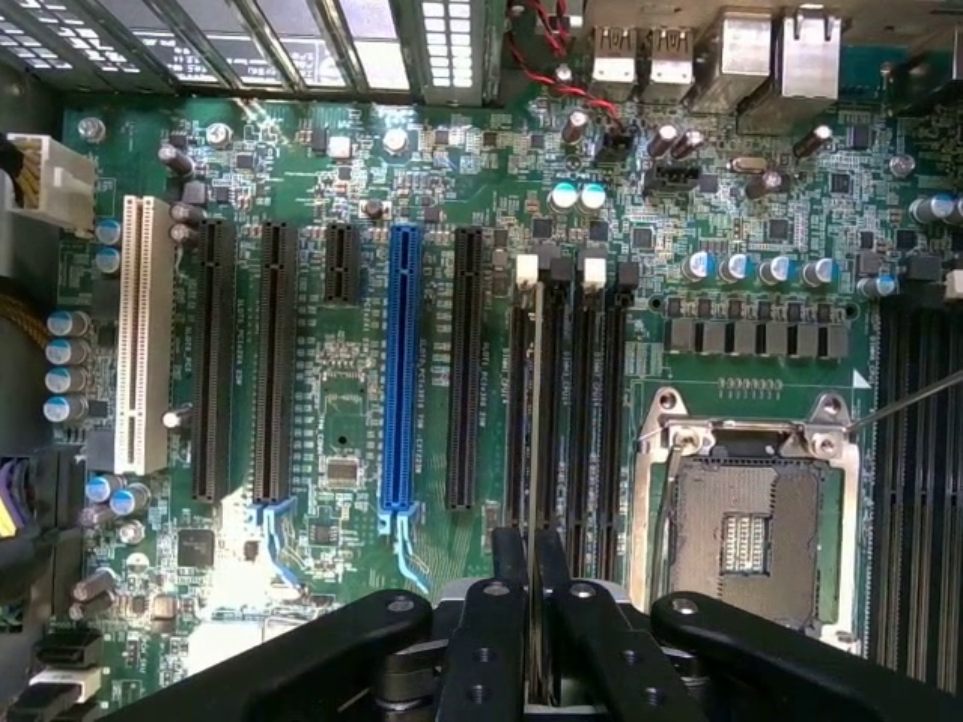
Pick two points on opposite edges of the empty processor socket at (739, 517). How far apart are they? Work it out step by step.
Actual size ≈ 7.7 cm
Edges: (632, 514), (858, 521)
Size in the image = sqrt((858 - 632)^2 + (521 - 514)^2) = 226 px
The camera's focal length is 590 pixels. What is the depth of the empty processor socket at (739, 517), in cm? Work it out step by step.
Distance = focal length * actual size / size in the image = 590 * 7.7 / 226 = 20.1 cm
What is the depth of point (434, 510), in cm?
19.7
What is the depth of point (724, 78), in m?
0.173
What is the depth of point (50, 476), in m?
0.178
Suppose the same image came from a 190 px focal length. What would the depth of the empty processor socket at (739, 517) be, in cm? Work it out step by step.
Distance = focal length * actual size / size in the image = 190 * 7.7 / 226 = 6.5 cm
